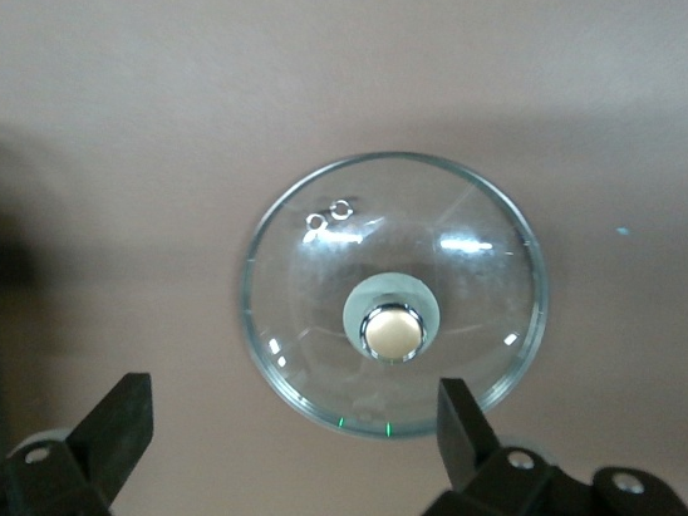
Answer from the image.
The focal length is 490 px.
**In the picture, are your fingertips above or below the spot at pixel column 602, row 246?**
below

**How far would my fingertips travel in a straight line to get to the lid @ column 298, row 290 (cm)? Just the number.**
23.0

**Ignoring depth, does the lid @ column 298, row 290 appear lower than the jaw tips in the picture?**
no

